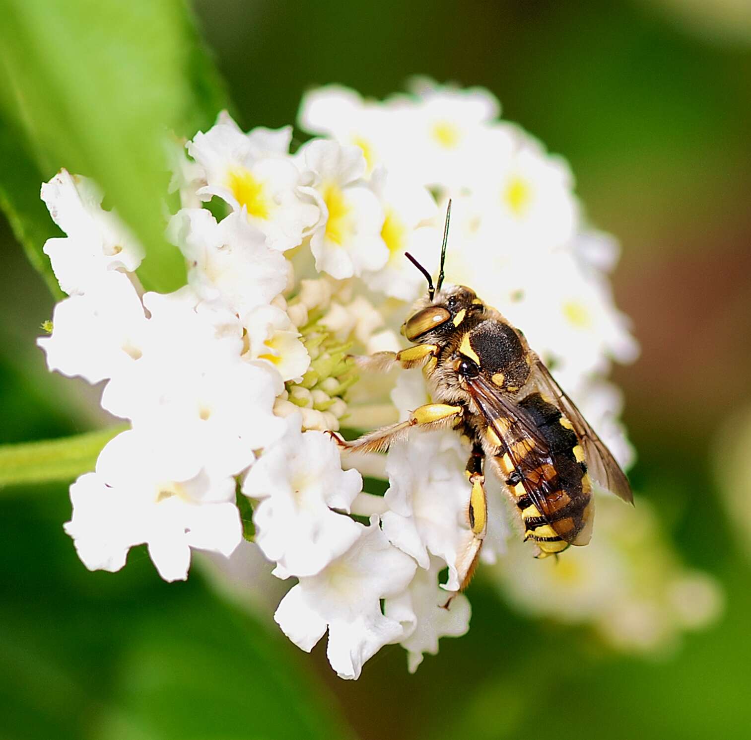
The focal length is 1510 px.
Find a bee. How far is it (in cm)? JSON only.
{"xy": [499, 418], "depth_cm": 6.7}
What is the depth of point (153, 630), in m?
0.087
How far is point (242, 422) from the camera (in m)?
0.058
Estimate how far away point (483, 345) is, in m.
0.068
